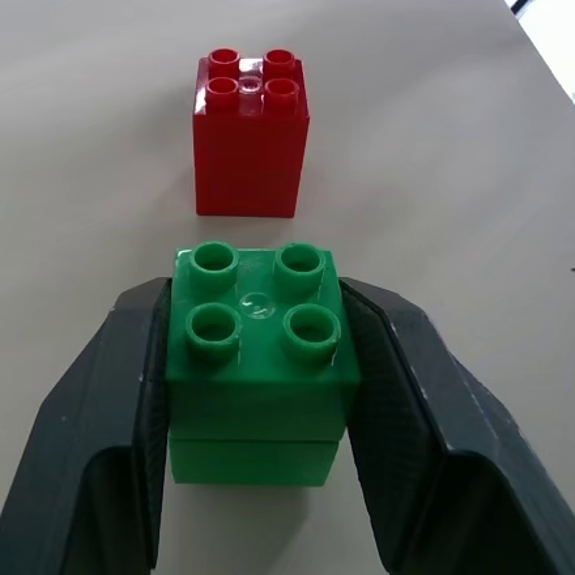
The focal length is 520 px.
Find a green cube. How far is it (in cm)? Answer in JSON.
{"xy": [252, 339], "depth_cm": 8.1}
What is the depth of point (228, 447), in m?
0.093
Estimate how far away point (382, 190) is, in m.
0.171
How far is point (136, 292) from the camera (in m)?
0.090
